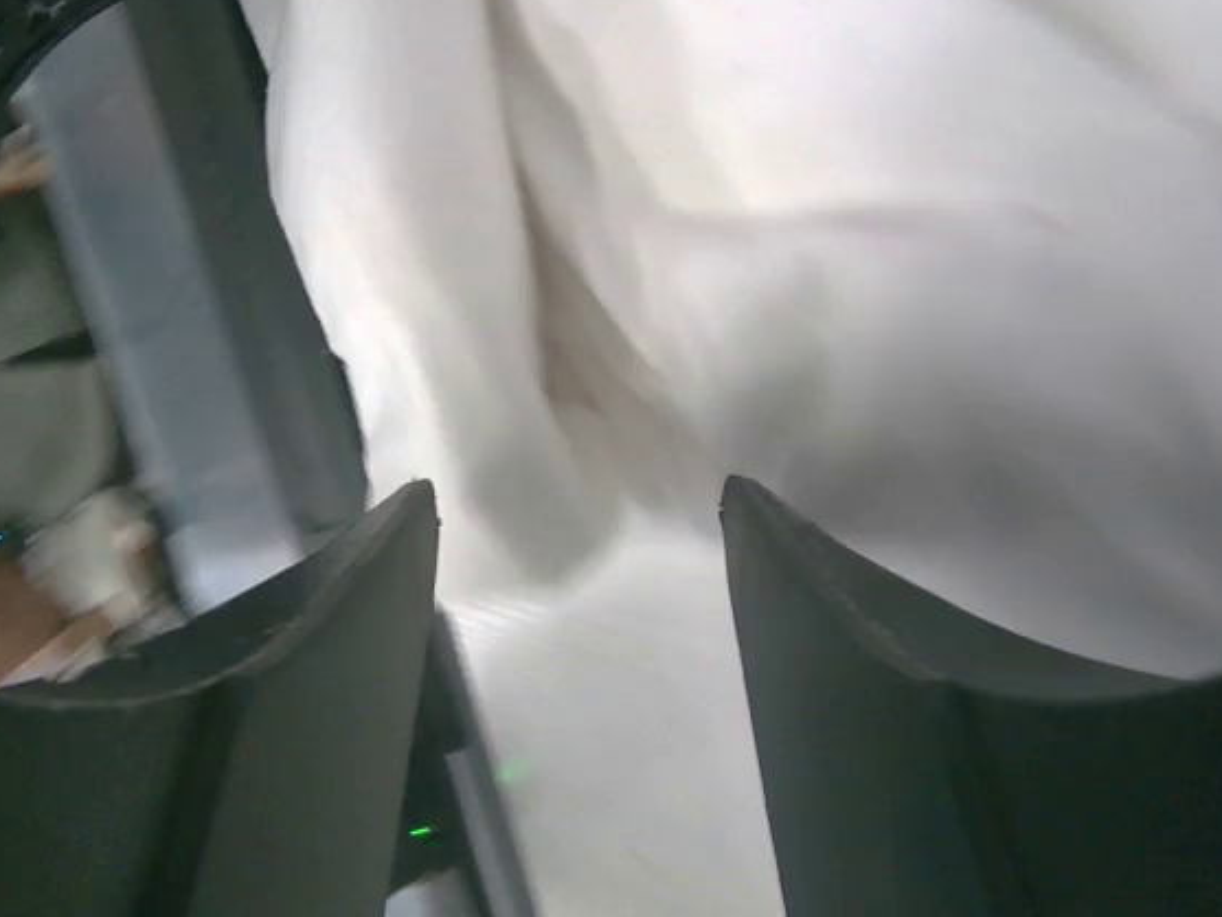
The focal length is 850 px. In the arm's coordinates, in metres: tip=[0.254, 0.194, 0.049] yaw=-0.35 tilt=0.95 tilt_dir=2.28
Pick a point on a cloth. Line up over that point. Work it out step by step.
Cloth: at (834, 183)
Where the gripper would land: (702, 435)
Gap right in the picture: about 0.023 m
Gap up in the picture: about 0.054 m
Picture right, in the arm's axes = (cos(yaw), sin(yaw)) = (cos(-0.35), sin(-0.35)) = (0.939, -0.343)
Picture up, in the arm's axes = (-sin(yaw), cos(yaw)) = (0.343, 0.939)
Move = gap right * picture right + gap up * picture up = 0.023 * (0.939, -0.343) + 0.054 * (0.343, 0.939) = (0.040, 0.043) m
Target = tip + move = (0.254, 0.194) + (0.040, 0.043) = (0.294, 0.237) m
Length of the move = sqrt(0.040^2 + 0.043^2) = 0.059 m
Lined up to begin with (within 0.02 m)? 0.059 >= 0.02, so no
